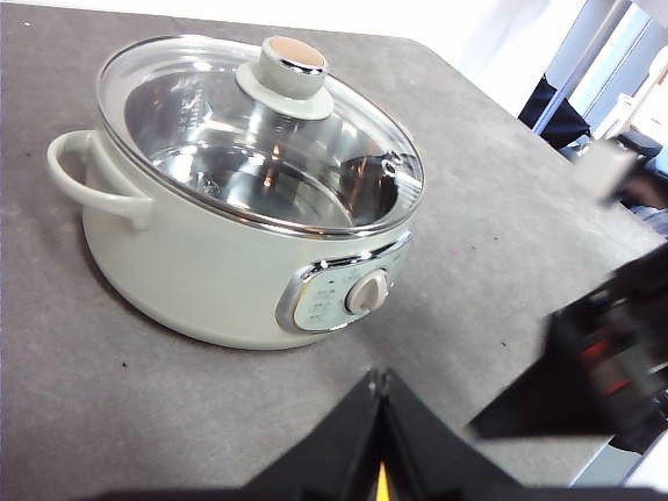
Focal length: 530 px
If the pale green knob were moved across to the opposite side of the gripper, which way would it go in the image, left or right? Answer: Right.
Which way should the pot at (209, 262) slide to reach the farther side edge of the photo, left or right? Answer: Right.
